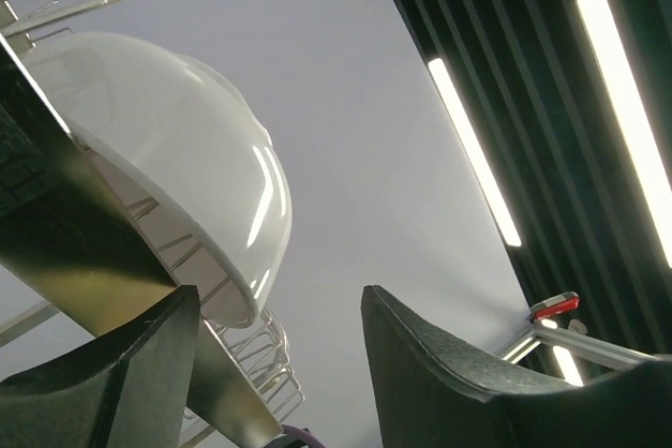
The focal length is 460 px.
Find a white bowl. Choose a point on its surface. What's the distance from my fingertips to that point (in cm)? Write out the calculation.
Where the fingertips would meet: pixel (281, 287), depth ≈ 14.9 cm
White bowl: pixel (164, 121), depth ≈ 11.4 cm
Ahead = object depth - fingertip depth = 11.4 - 14.9 = -3.5 cm
Right of the fingertips ≈ -2.8 cm
Down from the fingertips ≈ -4.5 cm
Distance = sqrt(ahead^2 + right^2 + down^2) = sqrt((-3.5)^2 + (-2.8)^2 + (-4.5)^2) = 6.4 cm
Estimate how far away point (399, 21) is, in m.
0.84
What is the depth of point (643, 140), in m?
1.62
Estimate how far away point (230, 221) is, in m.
0.12
